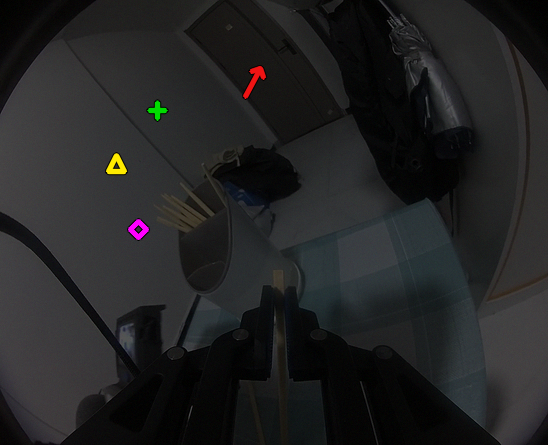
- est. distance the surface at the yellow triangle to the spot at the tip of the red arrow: 1.832 m
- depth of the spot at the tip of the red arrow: 1.767 m
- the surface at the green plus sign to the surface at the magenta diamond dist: 0.931 m
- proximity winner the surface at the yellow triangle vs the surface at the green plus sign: the surface at the yellow triangle
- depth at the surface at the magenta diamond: 0.948 m
